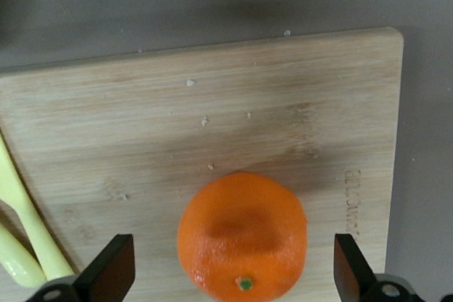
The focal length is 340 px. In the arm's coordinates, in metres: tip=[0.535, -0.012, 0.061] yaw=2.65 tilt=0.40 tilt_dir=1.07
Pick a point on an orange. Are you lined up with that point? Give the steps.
Orange: pixel (241, 239)
Where the gripper would land: (235, 231)
Offset right in the picture ≈ 0.003 m
Offset up in the picture ≈ -0.003 m
Picture right, in the arm's axes = (cos(yaw), sin(yaw)) = (cos(2.65), sin(2.65)) = (-0.882, 0.472)
Picture up, in the arm's axes = (-sin(yaw), cos(yaw)) = (-0.472, -0.882)
Move = offset right × picture right + offset up × picture up = 0.003 × (-0.882, 0.472) + (-0.003) × (-0.472, -0.882) = (-0.001, 0.004) m
Goal = tip + move = (0.535, -0.012) + (-0.001, 0.004) = (0.534, -0.008) m
Distance to move = √((-0.001)² + 0.004²) = 0.004 m
Lined up (within 0.02 m)? 0.004 < 0.02, so yes
